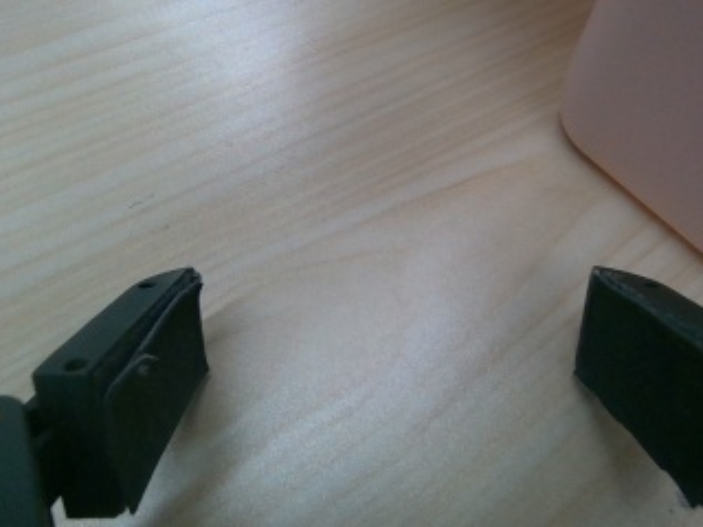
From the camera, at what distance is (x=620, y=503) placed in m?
0.091

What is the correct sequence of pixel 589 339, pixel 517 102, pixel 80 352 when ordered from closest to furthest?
pixel 80 352 → pixel 589 339 → pixel 517 102

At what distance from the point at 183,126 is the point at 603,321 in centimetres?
11.7

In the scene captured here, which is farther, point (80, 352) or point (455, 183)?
point (455, 183)

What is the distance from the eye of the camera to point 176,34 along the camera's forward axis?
0.155 meters

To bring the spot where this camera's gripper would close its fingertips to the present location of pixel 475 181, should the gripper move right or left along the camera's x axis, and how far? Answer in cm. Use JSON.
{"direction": "right", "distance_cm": 2.5}

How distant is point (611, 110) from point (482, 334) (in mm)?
63

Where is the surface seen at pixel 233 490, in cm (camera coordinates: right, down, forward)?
(-2.3, 4.4, 9.1)

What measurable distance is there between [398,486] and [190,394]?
0.144 feet

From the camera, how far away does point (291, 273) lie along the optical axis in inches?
4.48

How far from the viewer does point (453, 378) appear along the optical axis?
103 mm

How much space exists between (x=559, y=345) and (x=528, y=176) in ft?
0.156

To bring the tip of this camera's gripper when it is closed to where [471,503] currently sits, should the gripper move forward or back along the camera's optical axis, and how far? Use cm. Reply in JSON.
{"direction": "back", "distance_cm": 2.3}

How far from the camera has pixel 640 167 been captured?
0.117 meters

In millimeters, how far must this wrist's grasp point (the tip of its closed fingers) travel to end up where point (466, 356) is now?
23

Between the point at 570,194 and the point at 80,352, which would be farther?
the point at 570,194

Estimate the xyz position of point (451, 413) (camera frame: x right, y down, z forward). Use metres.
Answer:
(0.021, 0.031, 0.099)

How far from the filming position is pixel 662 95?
103 mm

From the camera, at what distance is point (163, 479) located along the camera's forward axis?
0.301 feet

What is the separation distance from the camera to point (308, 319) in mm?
108

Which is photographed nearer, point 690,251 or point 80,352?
point 80,352

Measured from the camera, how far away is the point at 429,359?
105 mm

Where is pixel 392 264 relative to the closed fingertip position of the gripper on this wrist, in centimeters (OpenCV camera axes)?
(0.2, -0.7, 0.2)

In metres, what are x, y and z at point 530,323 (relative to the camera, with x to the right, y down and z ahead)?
(0.041, 0.014, 0.109)

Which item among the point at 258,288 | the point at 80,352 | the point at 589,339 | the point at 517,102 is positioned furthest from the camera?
the point at 517,102

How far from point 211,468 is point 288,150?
0.082 metres
